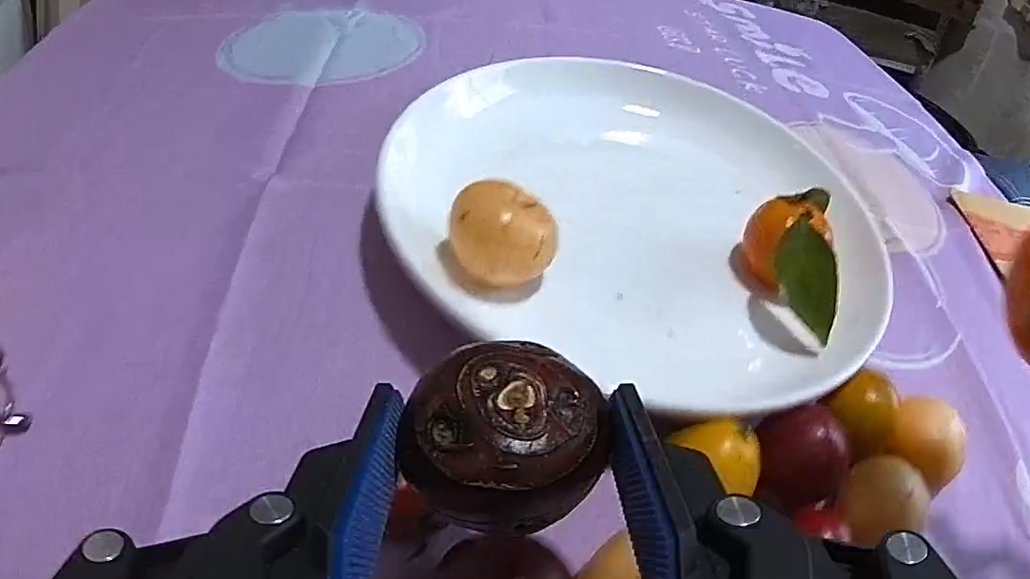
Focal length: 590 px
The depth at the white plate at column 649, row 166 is 33.2cm.
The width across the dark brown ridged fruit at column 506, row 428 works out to 3.9cm.
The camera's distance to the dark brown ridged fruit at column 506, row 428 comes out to 10.5cm.
